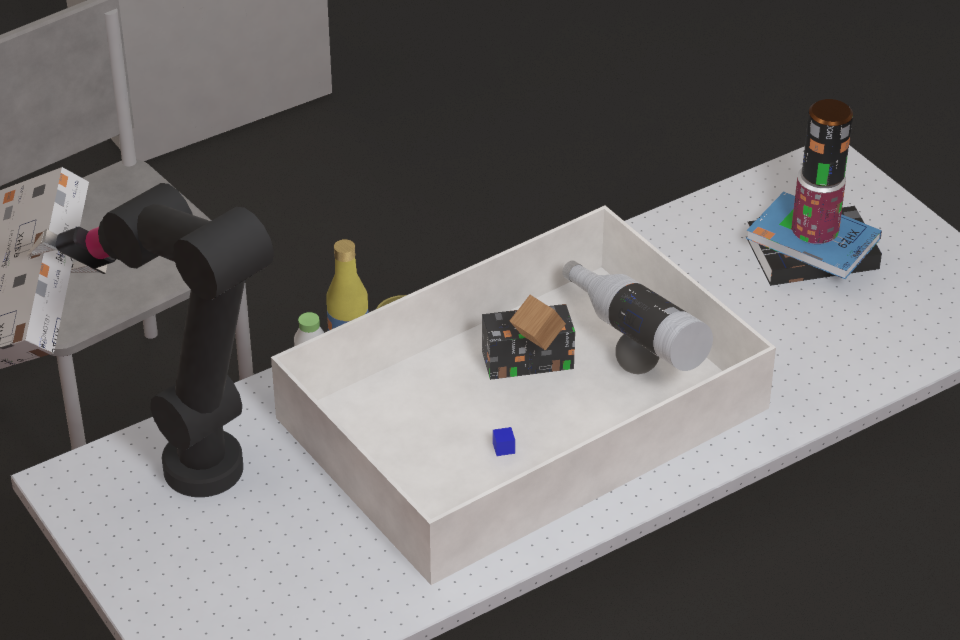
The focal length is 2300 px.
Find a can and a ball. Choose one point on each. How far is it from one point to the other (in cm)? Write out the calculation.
Can: pixel (827, 142), depth: about 344.0 cm
Ball: pixel (634, 356), depth: about 336.9 cm
Offset in the image plane: about 43.4 cm
Depth offset = 344.0 - 336.9 = 7.1 cm
Straight-line distance = sqrt(offset in the image plane^2 + depth offset^2) = sqrt(43.4^2 + 7.1^2) = 44.0 cm
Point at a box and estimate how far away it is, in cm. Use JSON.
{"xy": [521, 351], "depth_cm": 337.7}
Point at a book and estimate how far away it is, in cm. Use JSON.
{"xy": [815, 255], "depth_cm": 354.9}
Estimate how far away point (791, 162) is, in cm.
380.7
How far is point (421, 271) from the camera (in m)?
5.043
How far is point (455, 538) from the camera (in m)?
3.075
